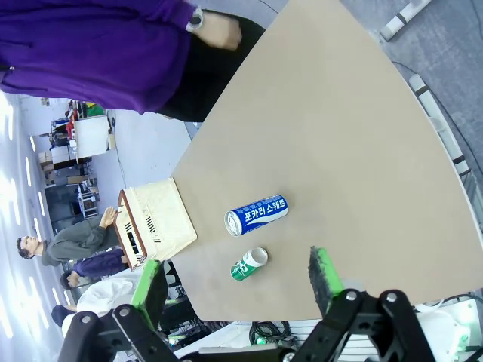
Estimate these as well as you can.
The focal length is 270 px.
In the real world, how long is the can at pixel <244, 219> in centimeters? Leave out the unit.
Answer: 14.0
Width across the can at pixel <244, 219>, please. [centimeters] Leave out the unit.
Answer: 4.7
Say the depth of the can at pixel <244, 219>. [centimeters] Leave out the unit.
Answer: 50.4
